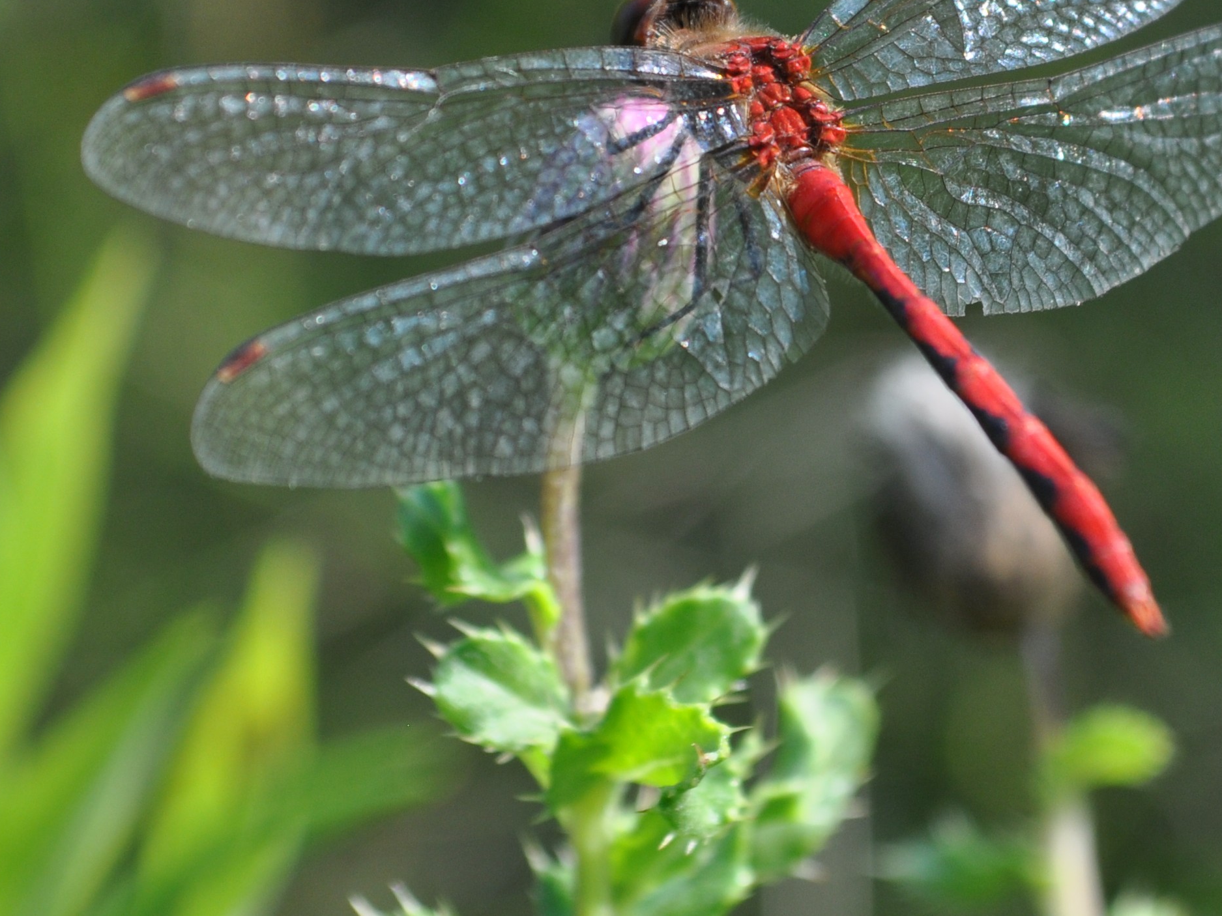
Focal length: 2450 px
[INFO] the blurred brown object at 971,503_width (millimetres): 12
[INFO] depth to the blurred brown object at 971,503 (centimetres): 12
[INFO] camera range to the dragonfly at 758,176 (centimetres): 11
